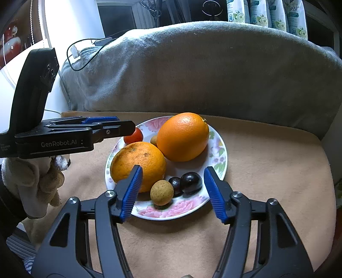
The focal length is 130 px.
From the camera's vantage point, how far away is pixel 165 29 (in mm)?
163

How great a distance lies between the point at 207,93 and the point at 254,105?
0.087 meters

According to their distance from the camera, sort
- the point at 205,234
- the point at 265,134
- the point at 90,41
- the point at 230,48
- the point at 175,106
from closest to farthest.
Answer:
the point at 205,234 < the point at 230,48 < the point at 265,134 < the point at 175,106 < the point at 90,41

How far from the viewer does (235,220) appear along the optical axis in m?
0.051

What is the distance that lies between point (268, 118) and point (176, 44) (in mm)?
203

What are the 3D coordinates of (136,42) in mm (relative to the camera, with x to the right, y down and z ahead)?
(-62, -164, 184)

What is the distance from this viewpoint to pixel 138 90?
24.2 centimetres

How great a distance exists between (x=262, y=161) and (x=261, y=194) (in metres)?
0.054

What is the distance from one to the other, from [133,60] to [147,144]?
0.157 meters

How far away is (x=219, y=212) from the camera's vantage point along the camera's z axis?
70mm

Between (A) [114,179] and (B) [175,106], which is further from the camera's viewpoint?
(B) [175,106]

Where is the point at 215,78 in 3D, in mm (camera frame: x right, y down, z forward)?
(70, -89, 188)

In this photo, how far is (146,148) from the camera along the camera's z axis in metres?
0.159

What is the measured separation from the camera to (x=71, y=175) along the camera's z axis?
0.217 meters

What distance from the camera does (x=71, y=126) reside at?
3.94 inches

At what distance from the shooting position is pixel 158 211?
12.9 centimetres

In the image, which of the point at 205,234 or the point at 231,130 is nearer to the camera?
the point at 205,234

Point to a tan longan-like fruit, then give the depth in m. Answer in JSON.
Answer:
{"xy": [162, 192], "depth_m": 0.132}
